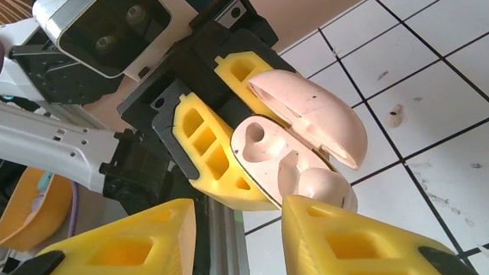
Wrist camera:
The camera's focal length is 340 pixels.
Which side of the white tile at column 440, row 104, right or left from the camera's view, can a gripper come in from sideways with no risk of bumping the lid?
right

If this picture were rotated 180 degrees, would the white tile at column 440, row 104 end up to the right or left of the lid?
left

